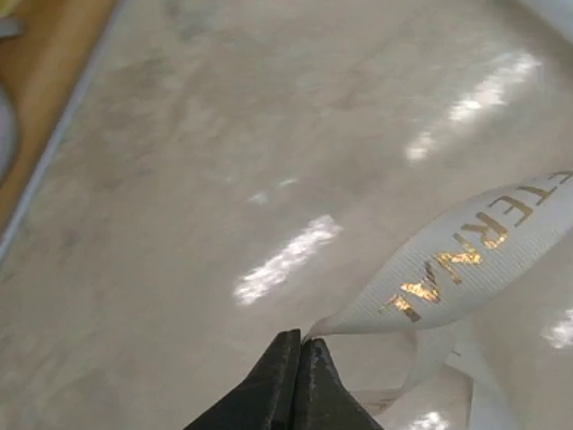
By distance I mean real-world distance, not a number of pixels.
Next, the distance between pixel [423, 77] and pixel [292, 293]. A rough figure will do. Approx. 5 inches.
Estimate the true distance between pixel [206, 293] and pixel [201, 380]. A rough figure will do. Approx. 2 inches.
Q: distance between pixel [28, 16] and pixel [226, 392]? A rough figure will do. Approx. 9 inches.
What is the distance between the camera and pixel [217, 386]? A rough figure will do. Approx. 12 inches.
